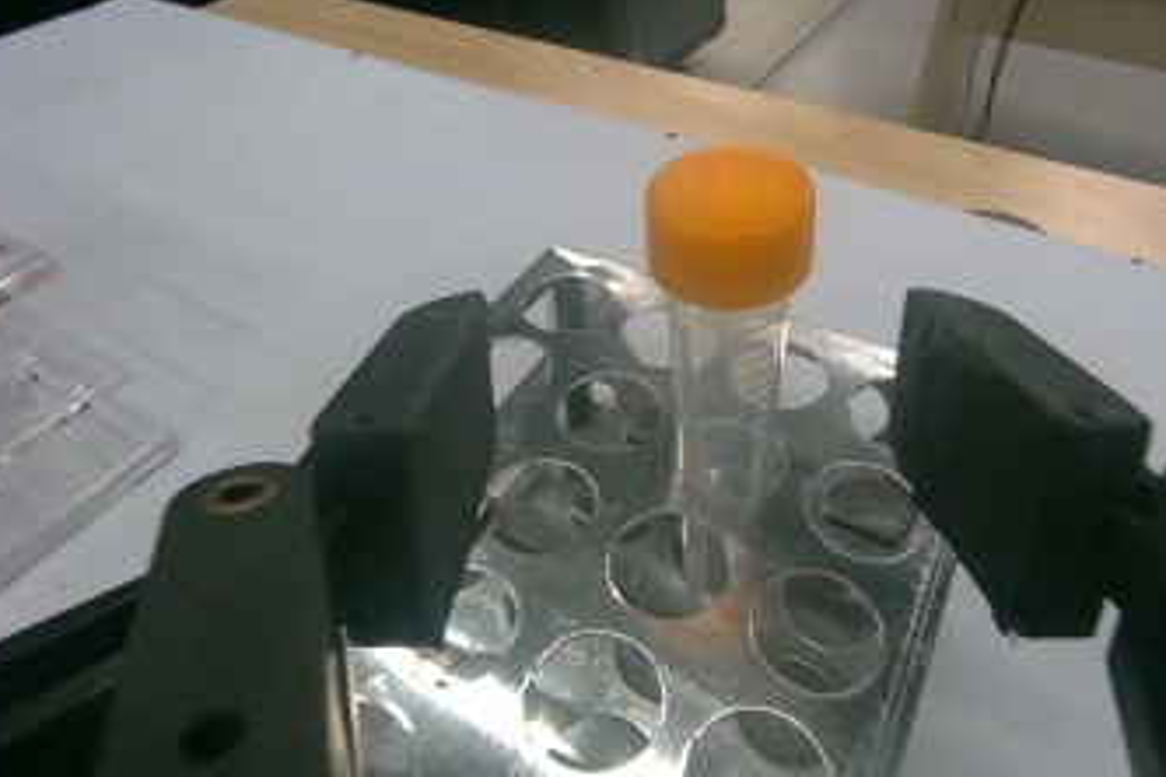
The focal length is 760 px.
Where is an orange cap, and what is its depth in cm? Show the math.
Pixel: (730, 194)
Endpoints: (649, 229), (814, 229)
Span in pixels = 814 - 649 = 165 px
Actual span ≈ 2.0 cm
Depth = focal length * actual span / span in pixels = 760 * 2.0 / 165 = 9.2 cm
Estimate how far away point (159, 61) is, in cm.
42.1
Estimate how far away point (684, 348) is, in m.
0.105
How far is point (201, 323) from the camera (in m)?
0.267
